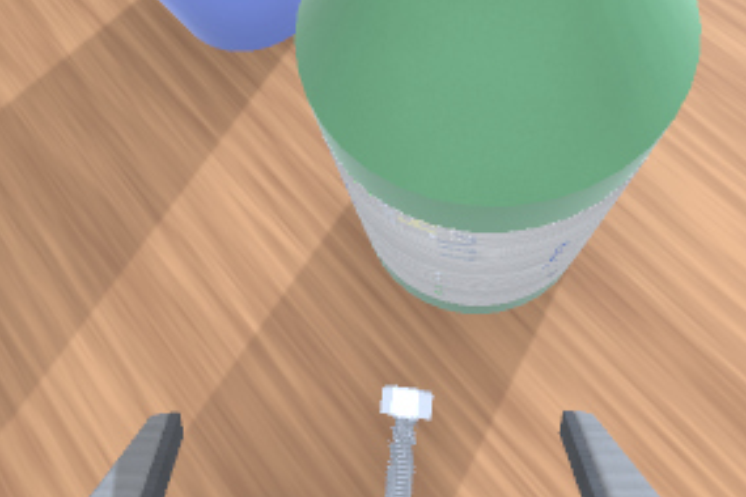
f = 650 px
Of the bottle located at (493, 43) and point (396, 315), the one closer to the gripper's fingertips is point (396, 315).
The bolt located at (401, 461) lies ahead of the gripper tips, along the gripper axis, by 1in.
